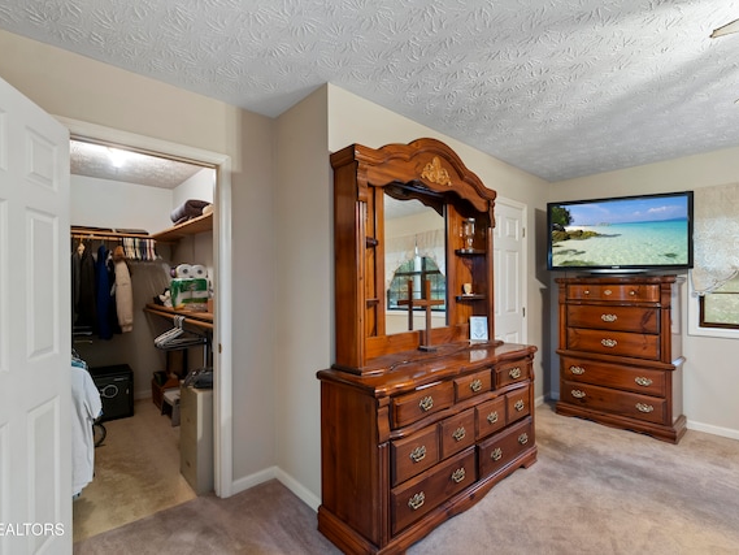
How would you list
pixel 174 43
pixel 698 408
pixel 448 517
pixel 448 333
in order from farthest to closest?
pixel 698 408 → pixel 448 333 → pixel 448 517 → pixel 174 43

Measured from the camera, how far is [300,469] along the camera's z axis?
2.25m

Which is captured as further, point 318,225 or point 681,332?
point 681,332

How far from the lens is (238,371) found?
2294mm

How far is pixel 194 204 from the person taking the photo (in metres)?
3.34

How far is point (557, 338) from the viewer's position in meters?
4.05

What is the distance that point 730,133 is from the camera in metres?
2.82

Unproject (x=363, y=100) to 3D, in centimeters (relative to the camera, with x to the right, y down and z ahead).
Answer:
(-4, -107, 222)

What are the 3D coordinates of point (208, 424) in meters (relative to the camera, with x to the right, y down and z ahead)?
(-1.02, 0.93, 2.31)

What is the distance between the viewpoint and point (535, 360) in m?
3.89

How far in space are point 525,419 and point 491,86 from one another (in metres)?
2.16

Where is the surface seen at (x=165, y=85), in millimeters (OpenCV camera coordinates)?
(-1136, -1069, 2022)

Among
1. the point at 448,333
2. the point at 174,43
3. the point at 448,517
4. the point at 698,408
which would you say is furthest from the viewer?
the point at 698,408

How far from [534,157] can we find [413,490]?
2918 mm

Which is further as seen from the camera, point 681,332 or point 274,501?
point 681,332

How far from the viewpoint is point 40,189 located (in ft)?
4.94

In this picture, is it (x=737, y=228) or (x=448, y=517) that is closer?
(x=448, y=517)

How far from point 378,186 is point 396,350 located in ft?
3.23

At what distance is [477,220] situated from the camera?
2820 mm

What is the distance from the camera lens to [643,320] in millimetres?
3187

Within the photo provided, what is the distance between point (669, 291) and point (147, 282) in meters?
5.21

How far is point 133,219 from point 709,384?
5911mm

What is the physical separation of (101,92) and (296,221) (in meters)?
1.16
